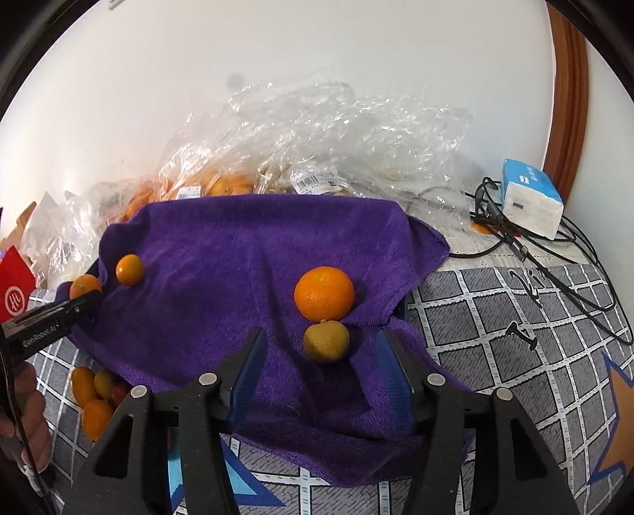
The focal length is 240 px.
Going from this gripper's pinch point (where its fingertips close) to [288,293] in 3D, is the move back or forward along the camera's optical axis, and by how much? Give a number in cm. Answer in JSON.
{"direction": "forward", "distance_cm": 5.9}

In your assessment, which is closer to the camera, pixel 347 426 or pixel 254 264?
pixel 347 426

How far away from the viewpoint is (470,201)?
0.29 metres

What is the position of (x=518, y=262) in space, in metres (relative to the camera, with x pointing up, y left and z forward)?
(0.007, -0.207, 0.196)

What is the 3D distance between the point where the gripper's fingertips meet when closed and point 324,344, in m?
0.009

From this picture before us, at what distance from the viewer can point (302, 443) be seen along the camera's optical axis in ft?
0.28

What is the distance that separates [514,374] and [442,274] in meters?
0.10

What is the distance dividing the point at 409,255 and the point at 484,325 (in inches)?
3.17

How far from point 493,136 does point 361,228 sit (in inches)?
13.01

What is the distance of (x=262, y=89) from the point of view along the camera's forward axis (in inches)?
11.13

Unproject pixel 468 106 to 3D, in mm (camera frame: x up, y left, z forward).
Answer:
(260, -234, 273)

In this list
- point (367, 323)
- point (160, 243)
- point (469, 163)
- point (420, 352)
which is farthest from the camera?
point (469, 163)

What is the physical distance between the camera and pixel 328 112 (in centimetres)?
27.8

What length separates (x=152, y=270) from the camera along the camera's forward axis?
0.720 feet

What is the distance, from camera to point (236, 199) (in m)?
0.25

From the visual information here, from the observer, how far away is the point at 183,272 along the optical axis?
214 millimetres

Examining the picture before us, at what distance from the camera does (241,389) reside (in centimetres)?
7.2

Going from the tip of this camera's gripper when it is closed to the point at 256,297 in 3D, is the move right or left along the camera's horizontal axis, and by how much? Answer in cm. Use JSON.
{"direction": "left", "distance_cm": 5.3}

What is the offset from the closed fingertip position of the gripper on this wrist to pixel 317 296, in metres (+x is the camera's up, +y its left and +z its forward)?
(0.019, 0.004, 0.025)

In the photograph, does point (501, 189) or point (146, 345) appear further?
point (501, 189)

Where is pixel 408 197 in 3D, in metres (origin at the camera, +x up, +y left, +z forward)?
(0.086, -0.104, 0.271)

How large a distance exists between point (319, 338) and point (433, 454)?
0.10 meters

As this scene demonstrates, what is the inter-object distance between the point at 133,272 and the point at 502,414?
0.956ft

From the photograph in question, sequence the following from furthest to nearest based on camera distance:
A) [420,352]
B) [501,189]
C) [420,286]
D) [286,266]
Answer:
[501,189]
[286,266]
[420,286]
[420,352]

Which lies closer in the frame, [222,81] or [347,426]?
[347,426]

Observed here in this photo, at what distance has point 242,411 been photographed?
0.07 metres

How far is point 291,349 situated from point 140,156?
477 mm
